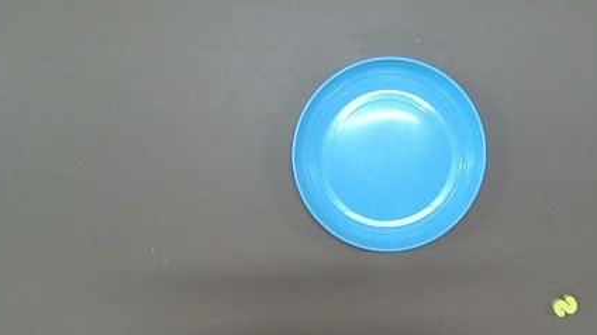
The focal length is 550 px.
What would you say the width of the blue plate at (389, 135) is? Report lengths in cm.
19.5 centimeters or so.
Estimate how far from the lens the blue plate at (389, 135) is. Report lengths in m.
It's about 0.569 meters away.
